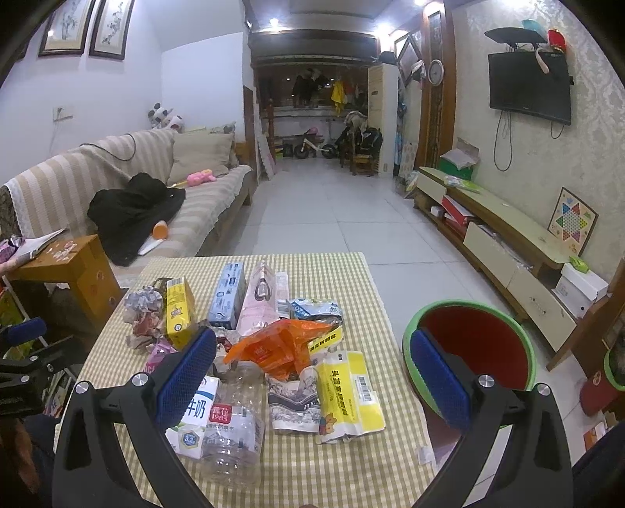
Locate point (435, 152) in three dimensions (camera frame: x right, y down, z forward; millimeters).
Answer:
(1283, -1157, 2078)

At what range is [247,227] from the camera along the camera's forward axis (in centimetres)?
173.5

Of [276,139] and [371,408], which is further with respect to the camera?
[276,139]

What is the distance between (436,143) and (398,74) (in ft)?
4.323

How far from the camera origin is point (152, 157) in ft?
4.034

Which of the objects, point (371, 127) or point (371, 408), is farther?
point (371, 127)

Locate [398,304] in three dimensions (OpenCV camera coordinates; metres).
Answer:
(0.398, 0.190, 1.054)

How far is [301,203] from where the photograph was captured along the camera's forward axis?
2149 millimetres

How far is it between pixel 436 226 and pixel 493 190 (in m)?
0.590

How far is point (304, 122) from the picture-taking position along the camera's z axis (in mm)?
4160

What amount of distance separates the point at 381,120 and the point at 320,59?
1859 millimetres

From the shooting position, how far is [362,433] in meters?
0.209

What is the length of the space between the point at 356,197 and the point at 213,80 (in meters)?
1.805

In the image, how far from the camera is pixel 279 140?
419.8cm

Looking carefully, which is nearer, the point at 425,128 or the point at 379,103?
the point at 425,128

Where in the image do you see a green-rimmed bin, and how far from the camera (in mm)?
(469, 344), 388 mm

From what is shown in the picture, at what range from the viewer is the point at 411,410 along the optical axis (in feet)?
0.805

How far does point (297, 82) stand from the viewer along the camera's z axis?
11.419 feet
